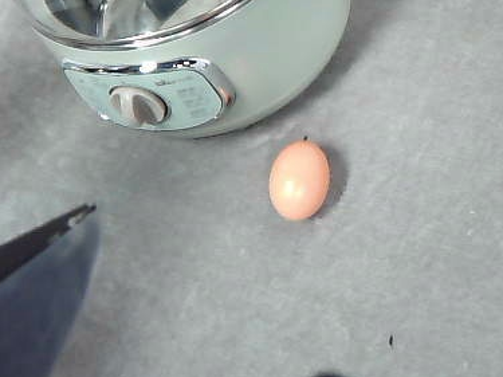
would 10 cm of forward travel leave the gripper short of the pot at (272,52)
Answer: Yes.
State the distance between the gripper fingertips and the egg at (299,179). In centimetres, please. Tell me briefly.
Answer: About 28.1 cm from the egg at (299,179).
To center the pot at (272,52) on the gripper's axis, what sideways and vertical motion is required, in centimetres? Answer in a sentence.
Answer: To line the gripper up with the pot at (272,52) in its own frame, it should move 3.3 cm to the left and 4.5 cm down.
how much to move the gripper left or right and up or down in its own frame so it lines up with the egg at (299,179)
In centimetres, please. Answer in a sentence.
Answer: Move the gripper 1.4 cm to the left and 12.5 cm down.
